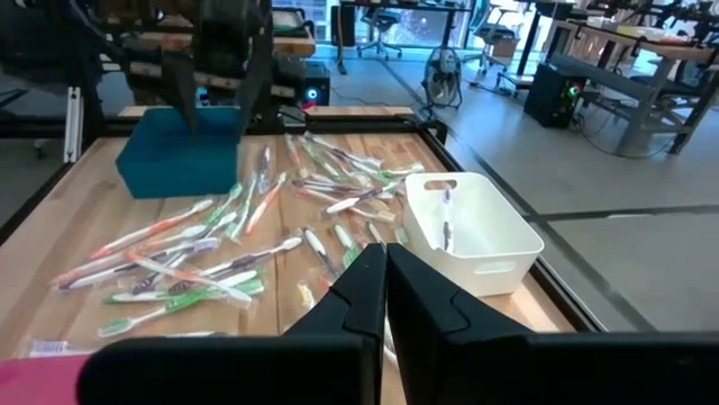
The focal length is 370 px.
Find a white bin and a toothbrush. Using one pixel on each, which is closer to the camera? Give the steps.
White bin: pixel (490, 259), depth ~ 43.3 cm
Toothbrush: pixel (273, 192), depth ~ 63.2 cm
Comparison: 43.3 < 63.2
Closer: white bin
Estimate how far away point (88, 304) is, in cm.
42.1
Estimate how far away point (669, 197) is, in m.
2.40
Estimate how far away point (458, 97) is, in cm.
355.3
